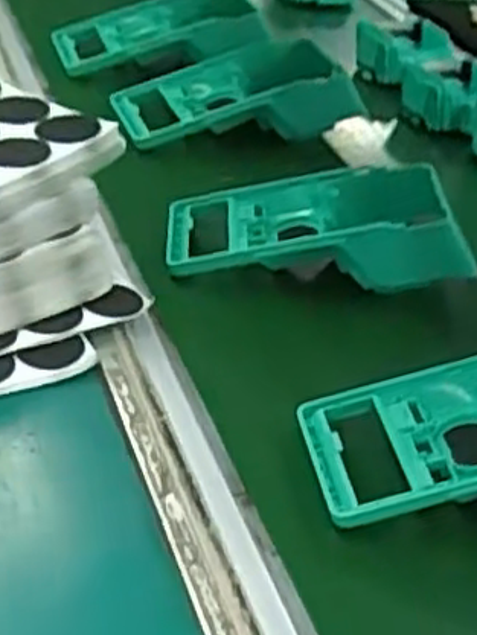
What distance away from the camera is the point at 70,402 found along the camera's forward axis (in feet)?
1.504

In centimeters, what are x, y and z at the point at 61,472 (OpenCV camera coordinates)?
(-8.6, 7.6, 44.1)

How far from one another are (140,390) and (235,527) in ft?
0.344

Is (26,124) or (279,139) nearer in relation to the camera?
(26,124)

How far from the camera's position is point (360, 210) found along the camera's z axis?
0.614m

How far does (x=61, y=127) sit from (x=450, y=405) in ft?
0.835

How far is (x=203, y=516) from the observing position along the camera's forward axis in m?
0.399

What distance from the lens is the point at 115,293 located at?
0.512 m

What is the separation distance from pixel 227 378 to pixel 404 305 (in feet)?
0.400

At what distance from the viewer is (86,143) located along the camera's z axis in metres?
0.497

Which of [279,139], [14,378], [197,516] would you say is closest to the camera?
[197,516]

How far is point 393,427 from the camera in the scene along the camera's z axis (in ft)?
1.482

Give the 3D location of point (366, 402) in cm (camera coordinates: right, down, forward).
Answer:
(6.4, 4.3, 46.0)

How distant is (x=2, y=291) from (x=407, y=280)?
0.802 ft

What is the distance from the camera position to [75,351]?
0.482 m

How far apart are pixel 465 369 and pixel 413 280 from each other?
0.118 meters

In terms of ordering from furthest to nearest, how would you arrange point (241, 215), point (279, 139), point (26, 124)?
point (279, 139) > point (241, 215) > point (26, 124)

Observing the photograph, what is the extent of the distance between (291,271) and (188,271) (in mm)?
68

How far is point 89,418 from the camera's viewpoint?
1.493 feet

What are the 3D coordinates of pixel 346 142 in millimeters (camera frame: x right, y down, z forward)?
(87, -137, 769)

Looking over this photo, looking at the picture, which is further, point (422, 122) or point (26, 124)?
point (422, 122)

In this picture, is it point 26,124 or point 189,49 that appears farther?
point 189,49

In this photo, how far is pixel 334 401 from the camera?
1.515 feet
